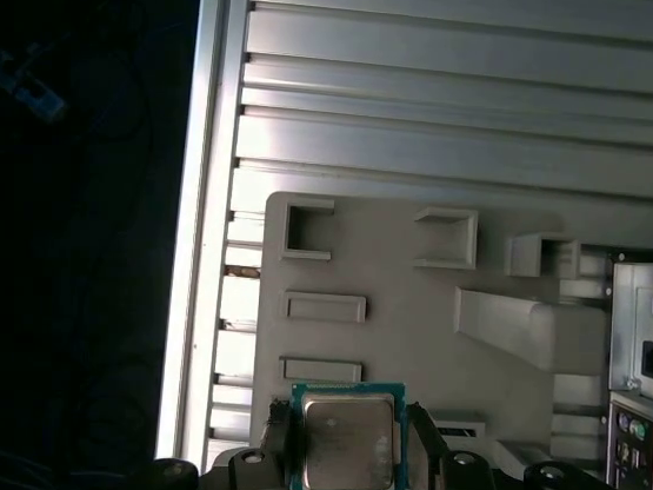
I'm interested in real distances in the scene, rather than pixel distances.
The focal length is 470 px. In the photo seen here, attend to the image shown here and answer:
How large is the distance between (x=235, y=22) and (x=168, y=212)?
88.9 centimetres

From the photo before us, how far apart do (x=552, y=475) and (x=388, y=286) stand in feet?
0.769

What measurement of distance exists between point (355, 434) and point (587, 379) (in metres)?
0.275

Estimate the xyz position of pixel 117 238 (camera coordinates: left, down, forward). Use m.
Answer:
(0.530, -0.016, 1.160)

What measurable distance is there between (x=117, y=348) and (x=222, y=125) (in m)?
0.988

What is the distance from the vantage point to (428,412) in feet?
1.089

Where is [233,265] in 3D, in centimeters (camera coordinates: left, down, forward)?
(6.9, 1.5, 34.3)

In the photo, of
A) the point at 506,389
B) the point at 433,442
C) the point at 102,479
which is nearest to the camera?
the point at 433,442

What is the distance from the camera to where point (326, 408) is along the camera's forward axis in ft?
0.485

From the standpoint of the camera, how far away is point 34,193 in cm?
115.6

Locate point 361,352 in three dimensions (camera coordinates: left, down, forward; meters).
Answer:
(-0.025, 0.077, 0.334)

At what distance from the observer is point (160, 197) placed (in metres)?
1.169

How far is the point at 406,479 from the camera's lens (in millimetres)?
146

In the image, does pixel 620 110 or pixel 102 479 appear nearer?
pixel 620 110

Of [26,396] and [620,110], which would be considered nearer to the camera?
[620,110]

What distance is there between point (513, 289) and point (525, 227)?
46 millimetres

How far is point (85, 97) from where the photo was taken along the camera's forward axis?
1.169 m

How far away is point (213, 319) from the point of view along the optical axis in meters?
0.339

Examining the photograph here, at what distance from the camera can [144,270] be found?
3.807ft

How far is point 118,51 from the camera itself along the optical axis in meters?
1.179

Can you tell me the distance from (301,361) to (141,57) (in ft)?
3.681

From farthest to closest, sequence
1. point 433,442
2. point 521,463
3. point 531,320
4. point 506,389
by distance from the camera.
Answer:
1. point 506,389
2. point 521,463
3. point 531,320
4. point 433,442

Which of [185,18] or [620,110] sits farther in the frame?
[185,18]
